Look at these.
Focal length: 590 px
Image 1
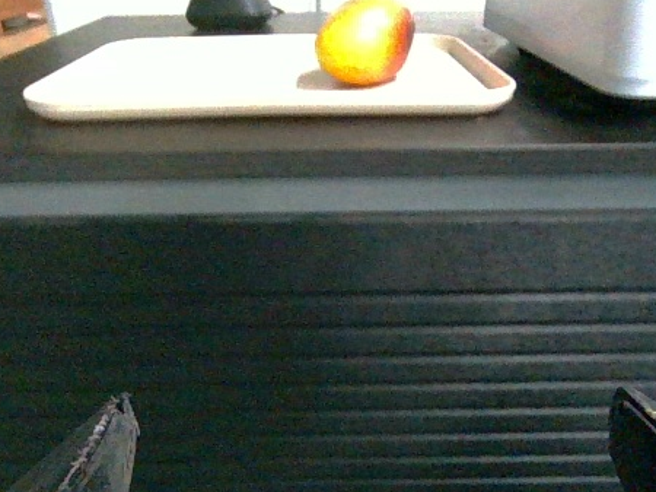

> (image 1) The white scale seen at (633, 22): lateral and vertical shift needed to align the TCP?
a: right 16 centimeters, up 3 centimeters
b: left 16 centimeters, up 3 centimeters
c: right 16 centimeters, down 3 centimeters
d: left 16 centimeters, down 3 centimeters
a
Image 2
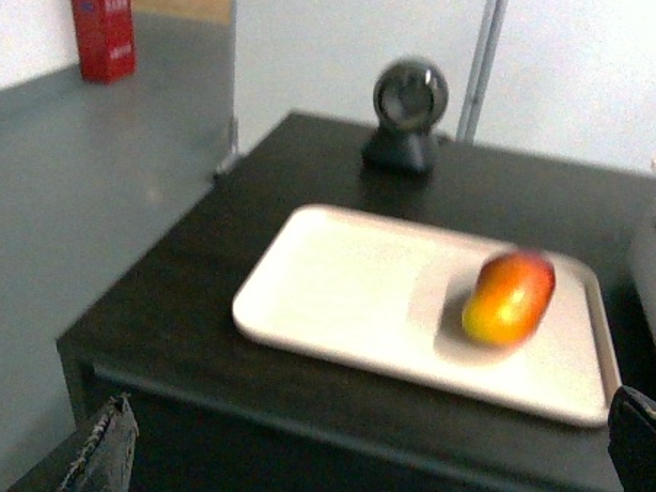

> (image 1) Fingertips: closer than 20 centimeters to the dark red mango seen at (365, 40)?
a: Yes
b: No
b
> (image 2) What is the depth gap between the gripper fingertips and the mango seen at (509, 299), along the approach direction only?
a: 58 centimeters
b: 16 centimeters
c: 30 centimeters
c
